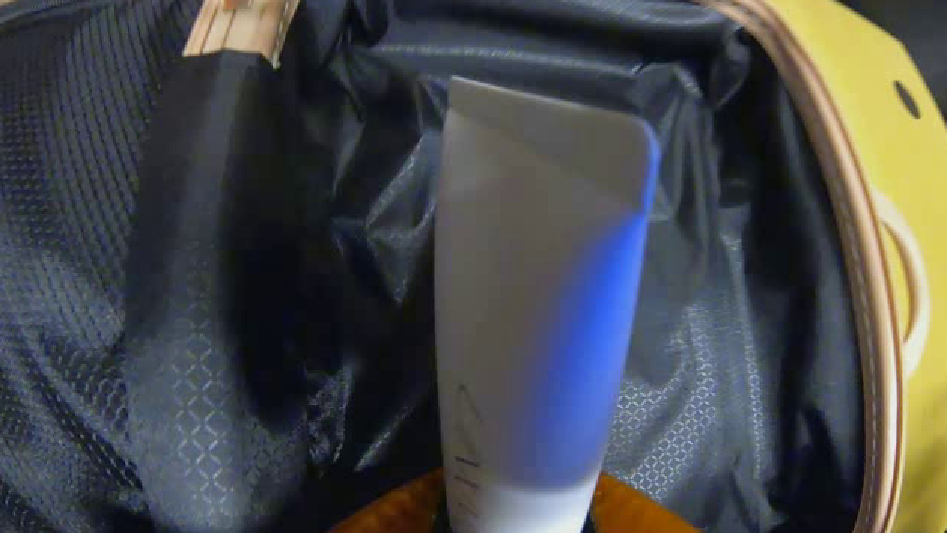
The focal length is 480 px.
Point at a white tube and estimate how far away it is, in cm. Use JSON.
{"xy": [547, 176], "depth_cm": 5.9}
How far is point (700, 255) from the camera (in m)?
0.206
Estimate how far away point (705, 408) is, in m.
0.187
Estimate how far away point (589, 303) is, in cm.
6.3
